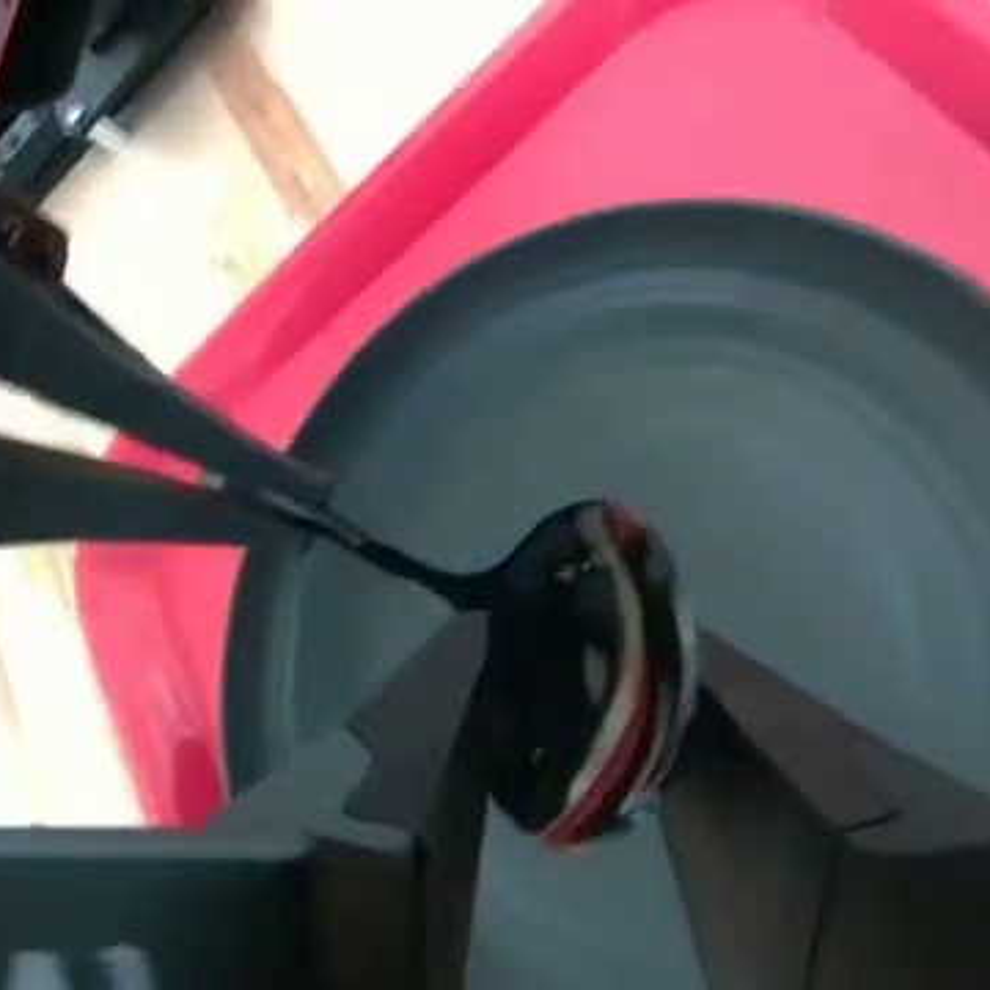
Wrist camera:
Need the left-right offset of the tray located at column 884, row 111 wrt the fingertips. Use cm.
right 10.0
Up-down offset from the TCP line to the tray located at column 884, row 111, per the wrist camera? Use cm.
up 7.1
Robot self-check: advance 40 centimeters in gripper direction; still short of the tray located at column 884, row 111?
no
